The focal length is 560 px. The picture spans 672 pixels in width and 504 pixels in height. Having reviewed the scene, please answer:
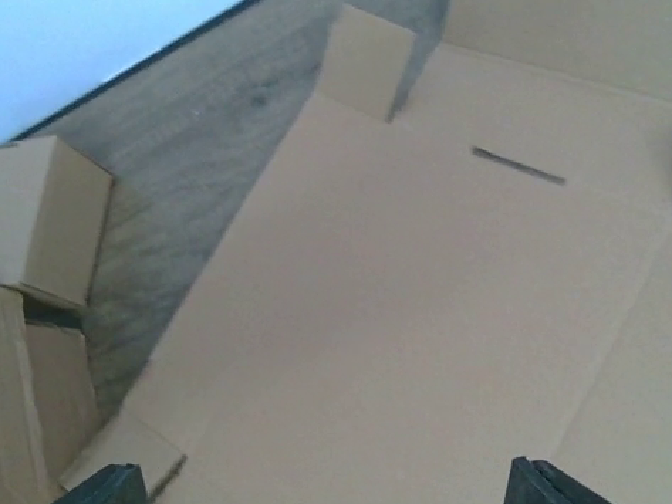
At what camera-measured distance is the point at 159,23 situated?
0.484 m

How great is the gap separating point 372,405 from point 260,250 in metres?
0.131

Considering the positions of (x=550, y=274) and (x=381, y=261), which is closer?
(x=550, y=274)

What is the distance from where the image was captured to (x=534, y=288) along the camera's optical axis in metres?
0.312

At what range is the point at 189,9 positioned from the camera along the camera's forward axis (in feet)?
1.585

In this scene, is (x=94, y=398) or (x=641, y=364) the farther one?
(x=94, y=398)

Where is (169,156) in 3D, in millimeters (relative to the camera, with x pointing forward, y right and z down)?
(437, -130, -74)

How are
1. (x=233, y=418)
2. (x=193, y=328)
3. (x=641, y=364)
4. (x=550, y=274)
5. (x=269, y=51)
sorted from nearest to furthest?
(x=641, y=364) < (x=550, y=274) < (x=233, y=418) < (x=193, y=328) < (x=269, y=51)

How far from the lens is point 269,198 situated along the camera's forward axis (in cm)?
39.2

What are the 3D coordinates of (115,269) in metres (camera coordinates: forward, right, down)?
(0.414, -0.165, 0.013)

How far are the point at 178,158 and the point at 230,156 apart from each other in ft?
0.153

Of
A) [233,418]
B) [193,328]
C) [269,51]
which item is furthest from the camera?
[269,51]

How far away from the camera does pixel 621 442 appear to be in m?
0.272

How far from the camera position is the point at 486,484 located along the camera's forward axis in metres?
0.283

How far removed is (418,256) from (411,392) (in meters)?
0.083

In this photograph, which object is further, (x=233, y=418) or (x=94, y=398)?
(x=94, y=398)

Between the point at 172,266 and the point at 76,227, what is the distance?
3.06 inches

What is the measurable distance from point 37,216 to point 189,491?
0.208 m

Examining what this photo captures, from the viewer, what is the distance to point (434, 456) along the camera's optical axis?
296 mm

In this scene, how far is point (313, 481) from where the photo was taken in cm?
31.2

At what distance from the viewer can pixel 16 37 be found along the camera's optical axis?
17.73 inches

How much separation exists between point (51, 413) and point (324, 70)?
299 mm

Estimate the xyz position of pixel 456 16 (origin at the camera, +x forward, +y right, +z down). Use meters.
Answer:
(0.393, 0.082, -0.161)
